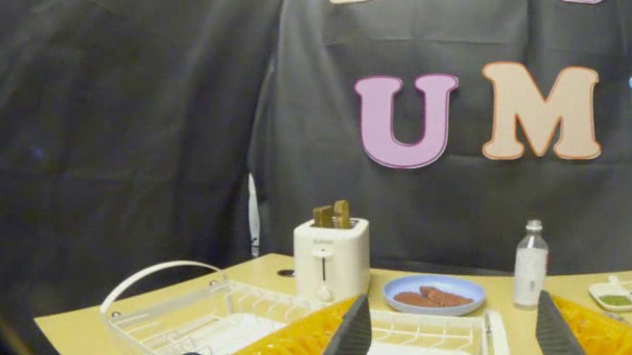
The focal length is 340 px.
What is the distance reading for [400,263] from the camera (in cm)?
99.0

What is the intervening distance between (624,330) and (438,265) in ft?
3.109

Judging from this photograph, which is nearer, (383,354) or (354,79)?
(383,354)

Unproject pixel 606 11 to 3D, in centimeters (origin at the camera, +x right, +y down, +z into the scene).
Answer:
(87.9, -66.3, 68.4)

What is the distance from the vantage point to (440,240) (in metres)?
0.948

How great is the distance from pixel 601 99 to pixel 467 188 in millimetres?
542

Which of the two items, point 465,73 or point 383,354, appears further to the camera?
point 465,73

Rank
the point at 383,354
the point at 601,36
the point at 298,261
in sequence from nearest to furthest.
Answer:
the point at 383,354 < the point at 298,261 < the point at 601,36

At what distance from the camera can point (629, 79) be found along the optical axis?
0.678m

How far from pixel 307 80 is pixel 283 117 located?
149mm

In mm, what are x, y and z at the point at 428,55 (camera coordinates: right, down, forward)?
(309, -419, 910)

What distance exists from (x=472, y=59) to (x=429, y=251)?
2.234 ft

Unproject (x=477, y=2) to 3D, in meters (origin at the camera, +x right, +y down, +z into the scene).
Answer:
(0.446, -0.640, 0.845)

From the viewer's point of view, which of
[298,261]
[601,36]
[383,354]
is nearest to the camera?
[383,354]

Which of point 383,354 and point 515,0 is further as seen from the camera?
point 515,0

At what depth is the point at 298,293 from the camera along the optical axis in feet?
2.004

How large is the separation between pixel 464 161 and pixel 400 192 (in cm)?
21.4

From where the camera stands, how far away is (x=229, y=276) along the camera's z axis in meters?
0.828

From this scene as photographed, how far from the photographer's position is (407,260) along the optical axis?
3.220 feet

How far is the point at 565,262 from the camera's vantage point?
78.3 centimetres

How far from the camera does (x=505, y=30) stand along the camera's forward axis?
0.818 meters

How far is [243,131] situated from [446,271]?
0.794 meters

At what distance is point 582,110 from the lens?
2.472ft
